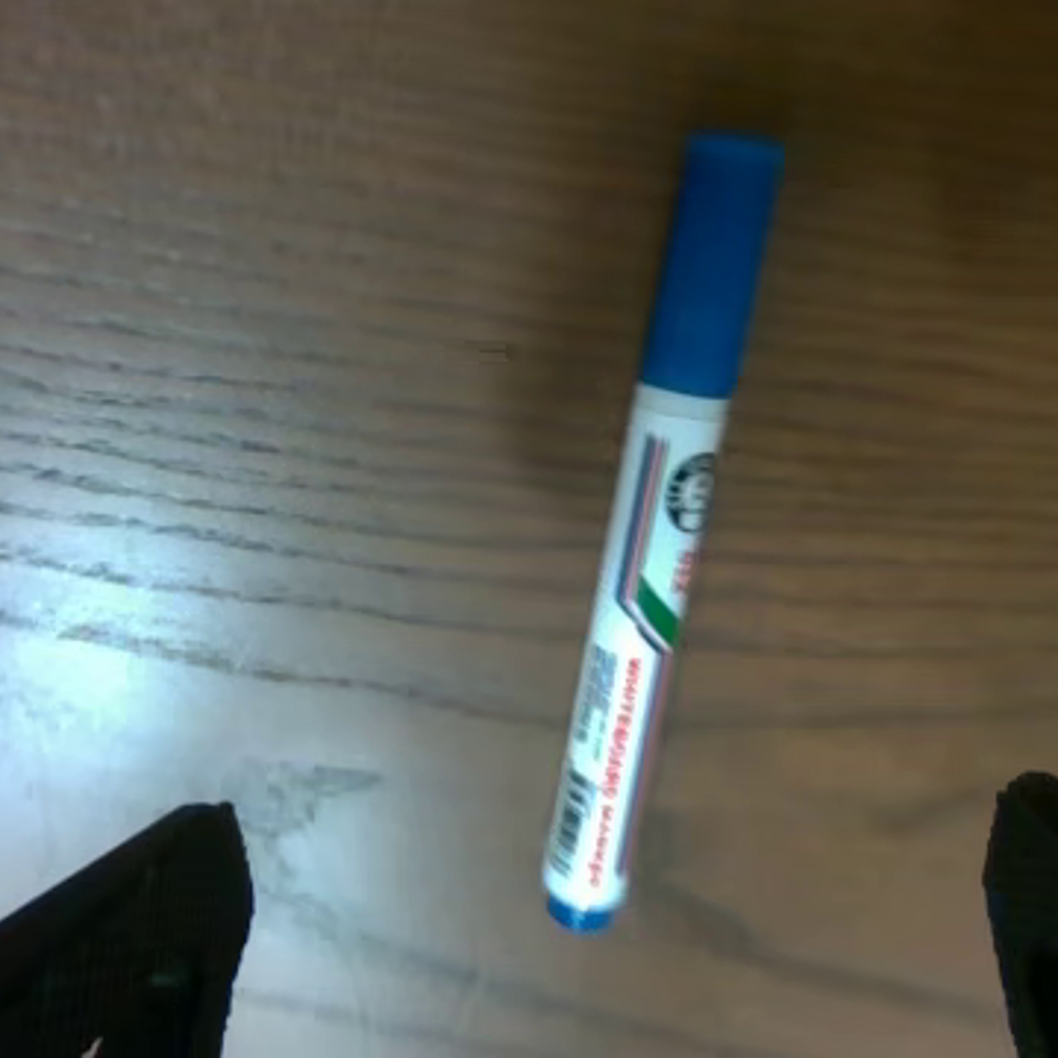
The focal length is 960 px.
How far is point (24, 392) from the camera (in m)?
0.149
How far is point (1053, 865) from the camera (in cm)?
8.1
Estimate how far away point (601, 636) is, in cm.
15.9
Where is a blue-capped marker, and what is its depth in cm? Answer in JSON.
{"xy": [730, 174], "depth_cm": 14.0}
